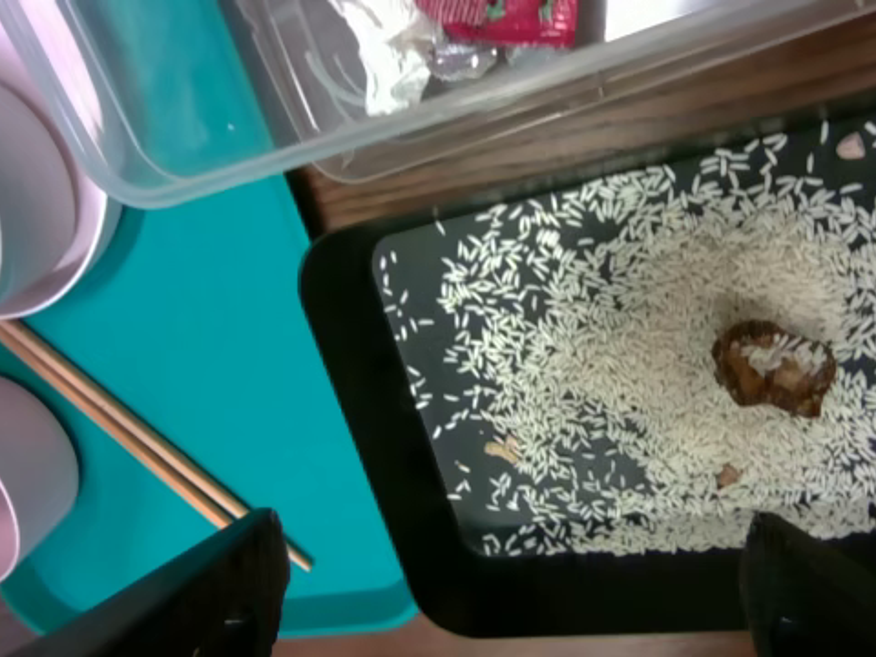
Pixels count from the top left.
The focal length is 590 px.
Prompt: Is the red wrapper at pixel (510,30) still farther away than 20 centimetres along the line the tool tip is pointing?
Response: no

Prompt: Measure how far the red wrapper at pixel (510,30) sits above or below the gripper's centerline in the wrist view.
Response: up by 7.8 centimetres

